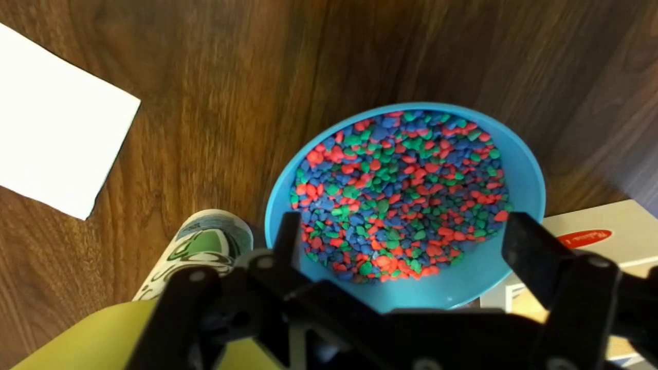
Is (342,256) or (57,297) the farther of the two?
(57,297)

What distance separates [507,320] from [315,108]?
19.8cm

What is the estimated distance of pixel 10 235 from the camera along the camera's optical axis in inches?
12.35

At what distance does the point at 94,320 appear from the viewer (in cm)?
17.4

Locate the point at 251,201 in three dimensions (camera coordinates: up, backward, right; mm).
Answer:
(-12, -304, -65)

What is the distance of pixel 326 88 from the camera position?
0.254m

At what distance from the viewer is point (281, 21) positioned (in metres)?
0.229

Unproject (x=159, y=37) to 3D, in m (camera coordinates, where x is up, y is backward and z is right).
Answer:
(0.091, -0.231, -0.106)

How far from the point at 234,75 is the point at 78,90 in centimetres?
10.3

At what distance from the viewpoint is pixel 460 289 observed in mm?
284

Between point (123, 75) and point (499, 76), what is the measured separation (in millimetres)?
248

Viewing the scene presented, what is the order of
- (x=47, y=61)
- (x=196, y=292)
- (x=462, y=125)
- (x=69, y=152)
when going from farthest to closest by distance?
(x=69, y=152) → (x=47, y=61) → (x=462, y=125) → (x=196, y=292)

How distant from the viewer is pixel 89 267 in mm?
338

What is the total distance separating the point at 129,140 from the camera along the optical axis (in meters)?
0.269

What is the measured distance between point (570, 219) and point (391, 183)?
0.173m

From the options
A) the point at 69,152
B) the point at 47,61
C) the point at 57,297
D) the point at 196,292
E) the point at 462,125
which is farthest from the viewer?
the point at 57,297

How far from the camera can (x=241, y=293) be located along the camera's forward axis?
111 millimetres

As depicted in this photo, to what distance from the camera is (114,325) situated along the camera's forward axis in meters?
0.169

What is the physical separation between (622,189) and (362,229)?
0.223 m

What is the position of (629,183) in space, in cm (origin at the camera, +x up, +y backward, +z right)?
(0.2, -31.0, 24.5)

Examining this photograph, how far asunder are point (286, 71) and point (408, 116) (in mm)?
90

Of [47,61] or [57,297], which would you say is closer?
[47,61]
